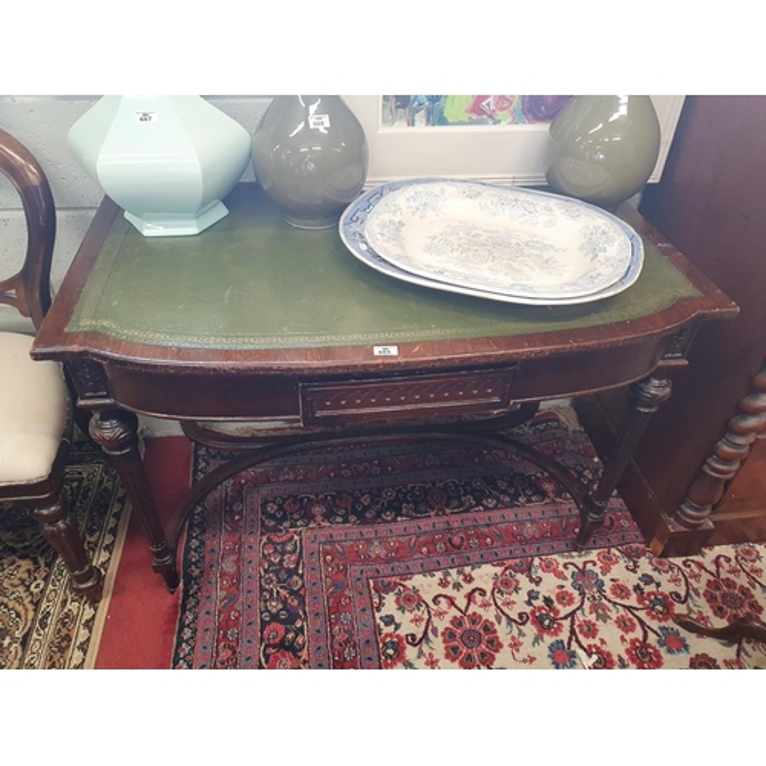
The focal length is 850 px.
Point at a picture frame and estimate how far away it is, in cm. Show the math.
Position in the image: (477, 147)
Edge pixels: (369, 150), (670, 141)
Size in pixels = sqrt((670 - 369)^2 + (150 - 141)^2) = 301 px
Physical size ≈ 56.3 cm
Depth = focal length * physical size / size in pixels = 850 * 56.3 / 301 = 159.0 cm
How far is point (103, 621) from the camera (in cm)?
163.4
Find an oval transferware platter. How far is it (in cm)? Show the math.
Position in the image: (494, 239)
Edge pixels: (340, 221), (641, 261)
Size in pixels = sqrt((641 - 340)^2 + (261 - 221)^2) = 304 px
Physical size ≈ 49.3 cm
Depth = focal length * physical size / size in pixels = 850 * 49.3 / 304 = 137.8 cm
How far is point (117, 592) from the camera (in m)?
1.687
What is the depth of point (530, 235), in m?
1.422
